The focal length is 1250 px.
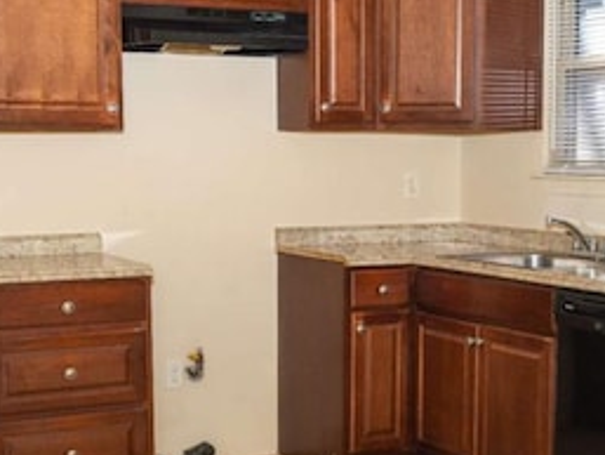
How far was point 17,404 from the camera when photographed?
13.9 ft

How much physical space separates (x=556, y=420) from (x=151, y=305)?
63.6 inches

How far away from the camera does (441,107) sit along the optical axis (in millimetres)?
4882

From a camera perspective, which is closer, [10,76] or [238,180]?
[10,76]

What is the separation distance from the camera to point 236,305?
518cm

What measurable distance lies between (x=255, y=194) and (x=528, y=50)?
1248 millimetres

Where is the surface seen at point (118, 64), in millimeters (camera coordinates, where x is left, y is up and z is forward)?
(650, 575, 4506)

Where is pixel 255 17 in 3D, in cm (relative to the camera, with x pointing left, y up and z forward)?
(17, 79, 476)

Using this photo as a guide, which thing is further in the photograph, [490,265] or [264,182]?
[264,182]

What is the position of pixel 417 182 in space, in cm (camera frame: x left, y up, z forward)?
(-51, 20, 548)

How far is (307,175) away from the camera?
5.28m

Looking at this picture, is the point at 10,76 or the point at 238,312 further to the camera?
the point at 238,312

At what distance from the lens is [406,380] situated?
4796 mm

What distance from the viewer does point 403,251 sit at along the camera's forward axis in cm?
505

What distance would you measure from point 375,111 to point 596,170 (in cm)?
89

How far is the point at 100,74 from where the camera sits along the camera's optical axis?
14.7ft

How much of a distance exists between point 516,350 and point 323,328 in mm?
892

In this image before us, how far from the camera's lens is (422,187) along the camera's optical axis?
5493mm

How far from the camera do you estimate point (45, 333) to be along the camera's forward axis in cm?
427

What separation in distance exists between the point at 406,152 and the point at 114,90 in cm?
148

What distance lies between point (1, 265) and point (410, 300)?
5.00 ft
